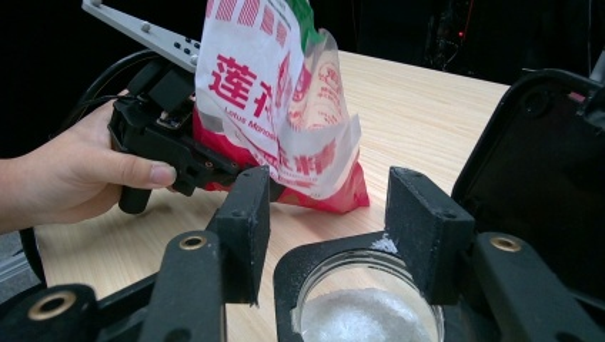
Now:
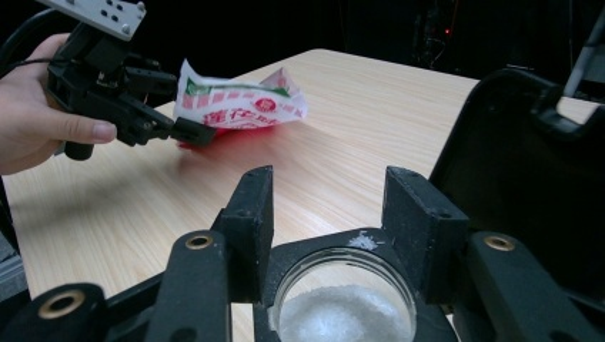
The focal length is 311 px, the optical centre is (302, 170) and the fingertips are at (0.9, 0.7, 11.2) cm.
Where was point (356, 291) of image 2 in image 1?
[375, 294]
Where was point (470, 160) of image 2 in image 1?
[502, 164]
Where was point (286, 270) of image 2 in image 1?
[308, 271]
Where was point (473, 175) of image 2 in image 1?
[505, 180]
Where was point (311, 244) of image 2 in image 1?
[333, 246]
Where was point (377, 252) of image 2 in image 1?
[399, 255]
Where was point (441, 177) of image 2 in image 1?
[468, 182]
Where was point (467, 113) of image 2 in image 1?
[500, 115]
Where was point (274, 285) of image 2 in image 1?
[297, 287]
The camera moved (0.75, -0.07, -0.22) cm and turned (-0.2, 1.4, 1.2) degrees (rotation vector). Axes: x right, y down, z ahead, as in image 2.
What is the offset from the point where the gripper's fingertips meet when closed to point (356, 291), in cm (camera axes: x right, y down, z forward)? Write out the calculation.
Match in image 1: (375, 294)
Lens distortion: small, but the point shifts too little to triangulate reliably
Depth ≈ 16.2 cm
Right of the camera = (x - centre x) × depth / focal length = (356 - 302) × 16.2 / 311 = 2.8 cm
Down from the camera = (y - centre y) × depth / focal length = (291 - 170) × 16.2 / 311 = 6.3 cm
Offset = (right, down, depth) - fingertips = (2.8, 6.3, 16.2) - (0.9, 0.7, 11.2) = (1.9, 5.6, 5.0) cm
Between the fingers? no
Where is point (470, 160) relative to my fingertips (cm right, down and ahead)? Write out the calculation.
Match in image 1: (502, 164)
Lens distortion: small
With the camera's turn undone = (502, 164) rotated by (0.2, -1.4, -1.2) degrees = (491, 159)
Shift in x = 491 - 470 = 21 px
Pixels from centre = 491 - 302 = 189 px
Depth = (focal length × move right - pixels from centre × move ahead) / shift = (311 × 0.75 - 189 × (-0.22)) / 21 = (233.25 - (-41.58)) / 21 = 274.83 / 21 = 13.1 cm
Right of the camera = (x - centre x) × depth / focal length = (470 - 302) × 13.1 / 311 = 7.1 cm
Down from the camera = (y - centre y) × depth / focal length = (160 - 170) × 13.1 / 311 = -0.4 cm
Offset = (right, down, depth) - fingertips = (7.1, -0.4, 13.1) - (0.9, 0.7, 11.2) = (6.2, -1.1, 1.9) cm
Between the fingers? no
